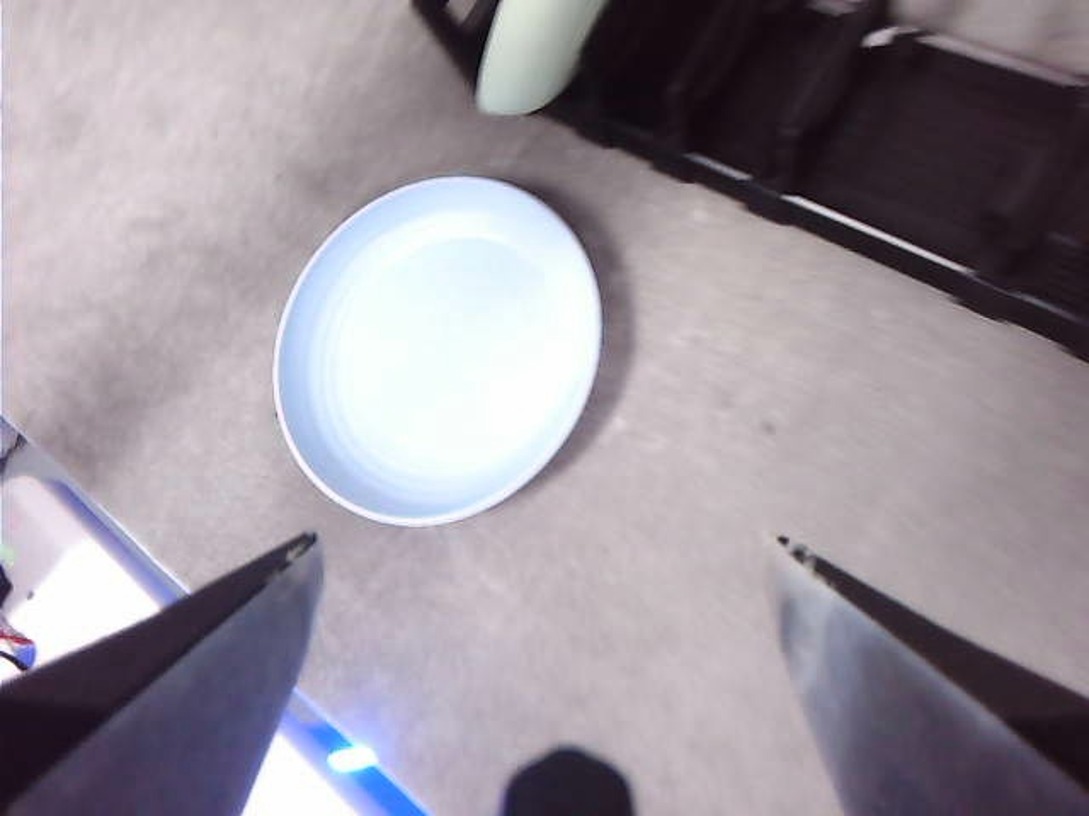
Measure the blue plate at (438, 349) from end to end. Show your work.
Physical size ≈ 19.7 cm
Opposite edges: (356, 512), (518, 190)
Apparent size = √((518 − 356)² + (512 − 190)²) = 360 px
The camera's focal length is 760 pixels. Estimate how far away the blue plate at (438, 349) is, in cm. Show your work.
Depth = focal length × physical size ÷ apparent size = 760 × 19.7 ÷ 360 = 41.6 cm
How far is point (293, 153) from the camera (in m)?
0.515
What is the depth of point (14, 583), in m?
0.512
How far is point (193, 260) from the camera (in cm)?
52.2
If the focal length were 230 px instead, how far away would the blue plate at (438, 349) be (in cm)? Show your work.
Depth = focal length × physical size ÷ apparent size = 230 × 19.7 ÷ 360 = 12.6 cm
